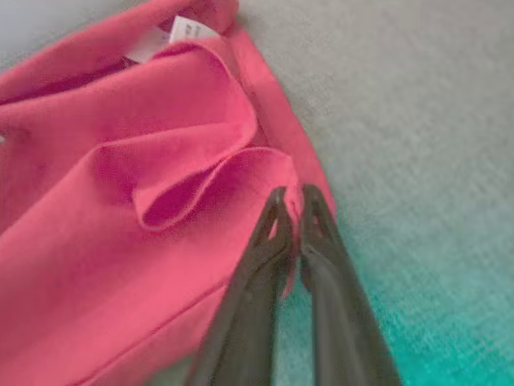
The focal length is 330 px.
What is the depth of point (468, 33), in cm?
16.0
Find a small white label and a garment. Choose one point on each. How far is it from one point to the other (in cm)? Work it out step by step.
Small white label: pixel (154, 39), depth: about 17.0 cm
Garment: pixel (61, 198), depth: about 11.4 cm
Offset across the image: about 7.7 cm
Depth offset = 17.0 - 11.4 = 5.6 cm
Total distance = sqrt(offset across the image^2 + depth offset^2) = sqrt(7.7^2 + 5.6^2) = 9.5 cm
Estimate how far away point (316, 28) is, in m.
0.191
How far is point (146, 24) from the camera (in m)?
0.169
